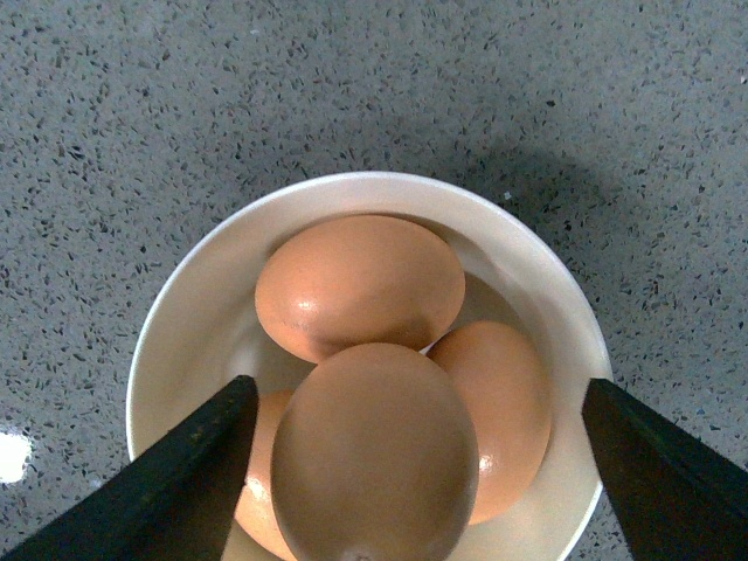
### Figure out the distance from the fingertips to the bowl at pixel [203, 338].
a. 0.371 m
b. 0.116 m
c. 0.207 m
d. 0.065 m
d. 0.065 m

